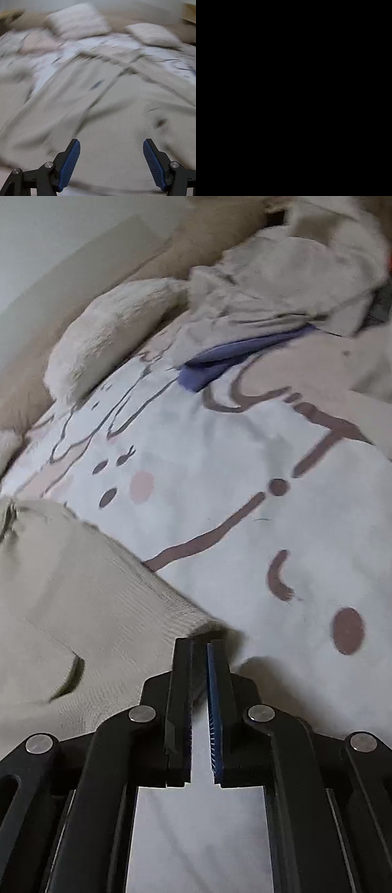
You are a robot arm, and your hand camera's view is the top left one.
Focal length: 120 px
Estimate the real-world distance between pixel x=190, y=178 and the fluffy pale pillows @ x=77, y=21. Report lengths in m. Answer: 0.91 m
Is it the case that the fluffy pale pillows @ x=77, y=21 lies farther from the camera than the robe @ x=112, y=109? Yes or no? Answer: Yes
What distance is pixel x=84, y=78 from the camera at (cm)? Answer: 34 cm
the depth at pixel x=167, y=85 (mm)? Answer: 335 mm
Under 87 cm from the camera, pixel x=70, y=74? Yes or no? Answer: Yes
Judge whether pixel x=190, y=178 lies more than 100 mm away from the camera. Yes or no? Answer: No
